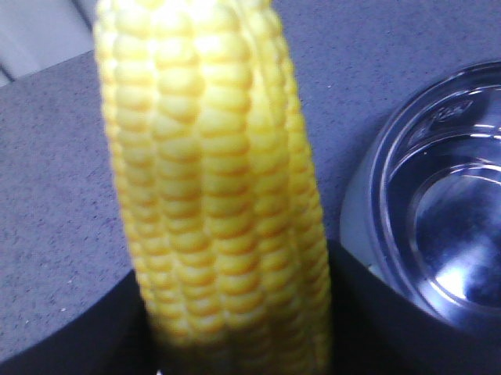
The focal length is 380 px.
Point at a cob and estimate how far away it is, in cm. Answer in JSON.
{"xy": [211, 151], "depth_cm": 7.4}
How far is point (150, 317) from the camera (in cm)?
8.8
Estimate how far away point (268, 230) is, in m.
0.080
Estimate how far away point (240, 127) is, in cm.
7.4
